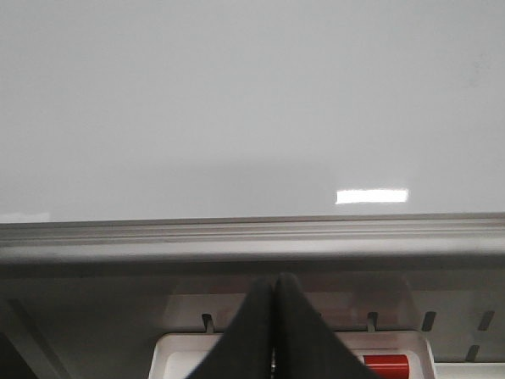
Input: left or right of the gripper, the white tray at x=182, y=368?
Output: The white tray at x=182, y=368? left.
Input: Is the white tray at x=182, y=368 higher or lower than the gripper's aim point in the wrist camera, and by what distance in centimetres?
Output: Move 15.5cm down.
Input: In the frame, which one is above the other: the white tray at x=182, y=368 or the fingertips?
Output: The fingertips appear above the white tray at x=182, y=368 in the frame.
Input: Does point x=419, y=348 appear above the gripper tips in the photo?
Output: No.
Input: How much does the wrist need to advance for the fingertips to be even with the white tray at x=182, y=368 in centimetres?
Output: Close to 14.3cm.
